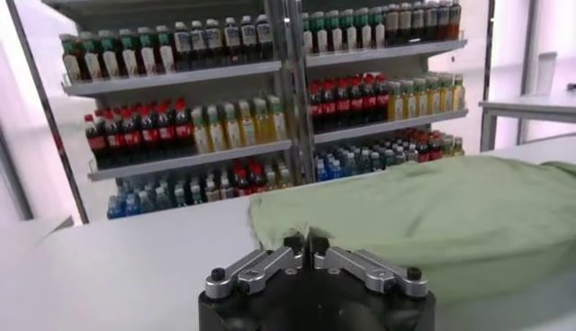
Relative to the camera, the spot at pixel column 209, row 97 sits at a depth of 160.5 centimeters.
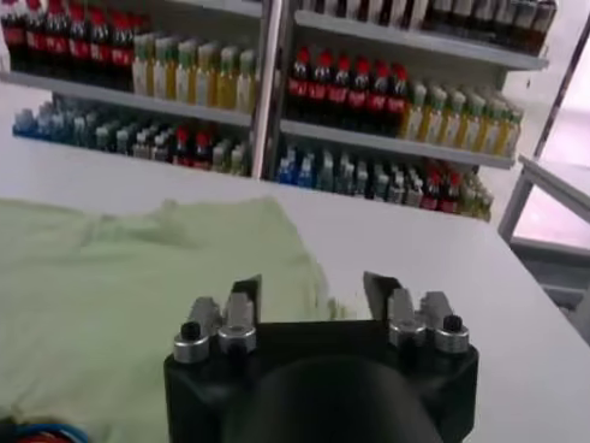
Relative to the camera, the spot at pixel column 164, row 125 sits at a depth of 170.4 centimeters.
